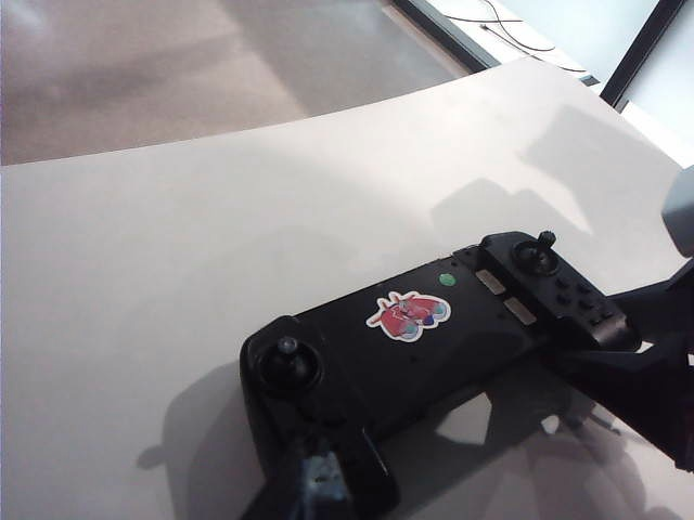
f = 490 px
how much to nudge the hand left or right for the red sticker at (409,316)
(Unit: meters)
0.038 metres to the right
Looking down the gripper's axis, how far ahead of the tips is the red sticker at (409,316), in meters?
0.164 metres
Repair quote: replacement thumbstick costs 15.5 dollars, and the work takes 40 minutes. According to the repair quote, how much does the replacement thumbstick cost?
The replacement thumbstick costs 15.5 dollars.
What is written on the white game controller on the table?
The game controller is black rather than white, and no writing can be made out on it.
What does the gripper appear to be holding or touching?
It appears to be touching a black handheld game controller with two thumbsticks.
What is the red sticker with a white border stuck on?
The red sticker is on the middle section of the black handheld device.
